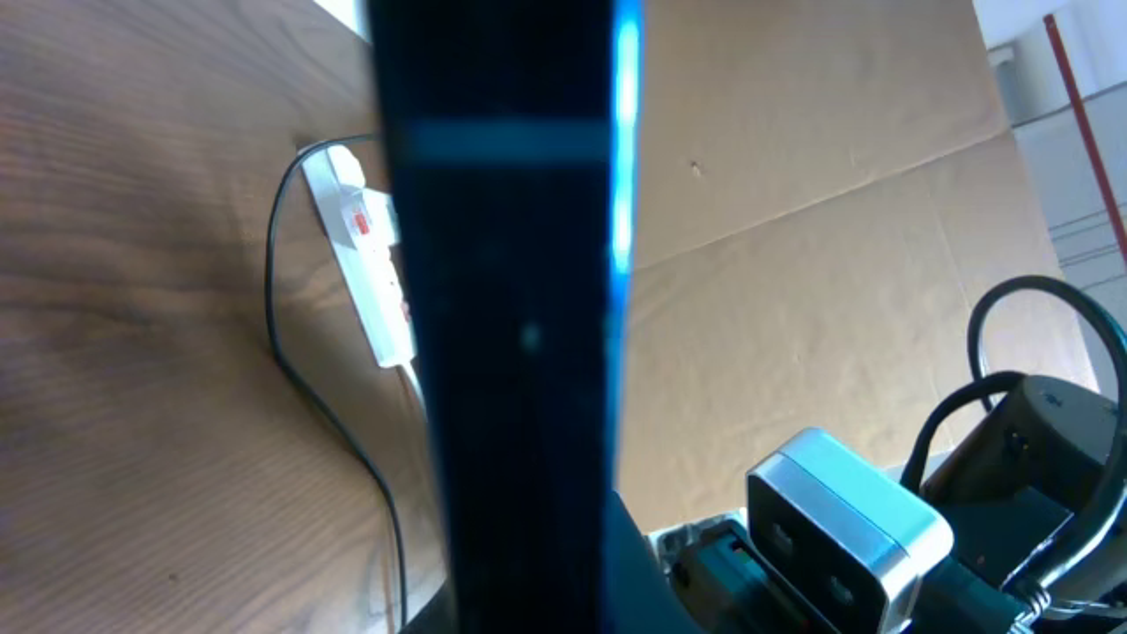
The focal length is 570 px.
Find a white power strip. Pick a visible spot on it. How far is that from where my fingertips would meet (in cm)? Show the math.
Where the fingertips would meet: at (562, 520), depth ≈ 9.5 cm
White power strip: at (354, 208), depth ≈ 47.4 cm
Forward = object depth - fingertip depth = 47.4 - 9.5 = 37.9 cm
Right of the fingertips ≈ -17.6 cm
Down from the fingertips ≈ -12.4 cm
Total distance = √(forward² + right² + down²) = √(37.9² + (-17.6)² + (-12.4)²) = 43.6 cm
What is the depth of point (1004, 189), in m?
0.76
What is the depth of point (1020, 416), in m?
0.18
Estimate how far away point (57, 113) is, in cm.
28.7
